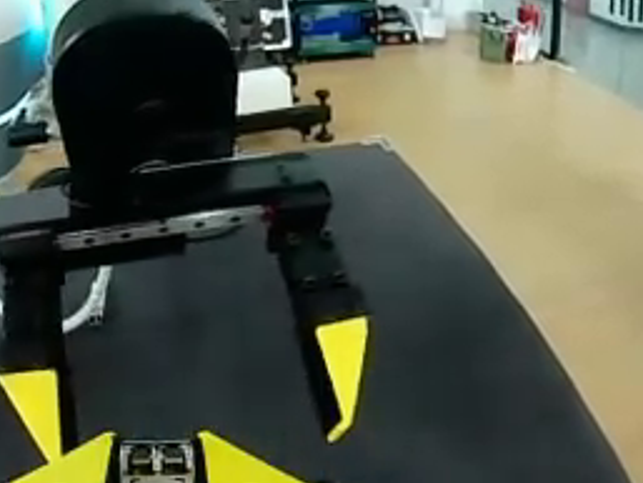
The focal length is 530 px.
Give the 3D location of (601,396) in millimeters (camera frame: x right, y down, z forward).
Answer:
(790, 399, 1254)

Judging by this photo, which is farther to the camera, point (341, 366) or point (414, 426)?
point (414, 426)

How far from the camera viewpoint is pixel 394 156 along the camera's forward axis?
67.4 cm

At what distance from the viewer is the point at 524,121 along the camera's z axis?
2734mm

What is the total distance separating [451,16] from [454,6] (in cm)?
9.6

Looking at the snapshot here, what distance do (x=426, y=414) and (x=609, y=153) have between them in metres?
2.58

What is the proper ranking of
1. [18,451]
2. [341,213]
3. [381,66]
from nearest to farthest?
[18,451]
[341,213]
[381,66]

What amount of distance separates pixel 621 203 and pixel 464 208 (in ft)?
2.55

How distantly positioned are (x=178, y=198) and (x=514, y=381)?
29.8cm

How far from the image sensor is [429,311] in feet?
1.44

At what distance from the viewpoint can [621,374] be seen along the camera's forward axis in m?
1.31

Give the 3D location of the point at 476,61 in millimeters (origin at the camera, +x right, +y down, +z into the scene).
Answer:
(1215, -1306, 3684)

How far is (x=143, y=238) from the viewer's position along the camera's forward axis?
18.6cm

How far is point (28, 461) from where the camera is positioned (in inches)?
11.83

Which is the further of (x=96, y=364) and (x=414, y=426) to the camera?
(x=96, y=364)

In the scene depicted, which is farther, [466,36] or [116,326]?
[466,36]

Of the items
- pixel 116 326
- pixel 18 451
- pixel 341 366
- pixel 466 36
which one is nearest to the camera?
pixel 341 366

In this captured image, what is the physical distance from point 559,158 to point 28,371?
2.59m

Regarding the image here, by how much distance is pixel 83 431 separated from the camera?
32.9 centimetres

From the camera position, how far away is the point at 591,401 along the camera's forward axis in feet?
4.09

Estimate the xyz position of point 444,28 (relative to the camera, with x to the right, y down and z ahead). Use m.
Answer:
(1.112, -1.745, 4.133)

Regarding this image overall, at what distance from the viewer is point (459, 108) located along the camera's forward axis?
9.444ft

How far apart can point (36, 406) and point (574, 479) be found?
1.065ft
